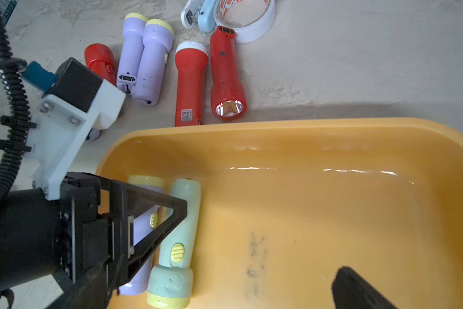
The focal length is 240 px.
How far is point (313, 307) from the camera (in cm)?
22.8
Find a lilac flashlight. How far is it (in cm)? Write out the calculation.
Position in the image: (159, 32)
Endpoints: (143, 102), (162, 20)
Apparent span = √((162 − 143)² + (102 − 20)²) = 84 px
Physical span ≈ 12.4 cm
Depth = focal length × physical span ÷ apparent span = 240 × 12.4 ÷ 84 = 35.4 cm
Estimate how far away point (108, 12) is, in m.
0.485
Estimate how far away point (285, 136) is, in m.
0.228
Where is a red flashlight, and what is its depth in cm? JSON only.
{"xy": [228, 95], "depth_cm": 29.0}
